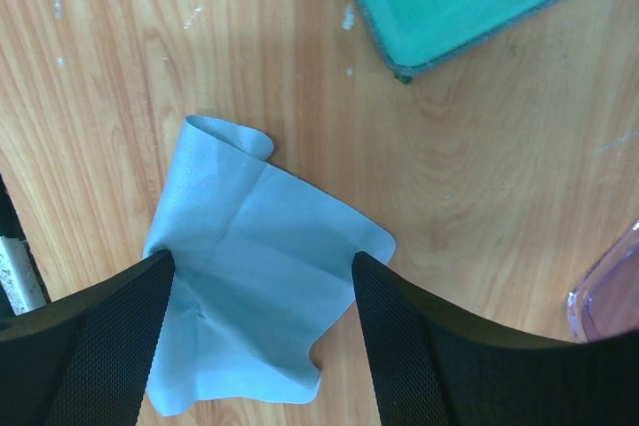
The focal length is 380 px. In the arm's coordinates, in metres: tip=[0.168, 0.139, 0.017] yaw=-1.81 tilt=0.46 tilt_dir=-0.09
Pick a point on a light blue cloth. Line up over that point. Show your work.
Light blue cloth: at (262, 237)
Going straight down, the gripper lands at: (261, 259)
Offset right in the picture ≈ 0.000 m
Offset up in the picture ≈ 0.009 m
Picture right, in the arm's axes = (cos(yaw), sin(yaw)) = (cos(-1.81), sin(-1.81)) = (-0.237, -0.972)
Picture up, in the arm's axes = (-sin(yaw), cos(yaw)) = (0.972, -0.237)
Move = offset right × picture right + offset up × picture up = 0.000 × (-0.237, -0.972) + 0.009 × (0.972, -0.237) = (0.009, -0.002) m
Goal = tip + move = (0.168, 0.139) + (0.009, -0.002) = (0.177, 0.137) m
Length of the move = √(0.009² + (-0.002)²) = 0.009 m
Already lined up (within 0.02 m)? 0.009 < 0.02, so yes
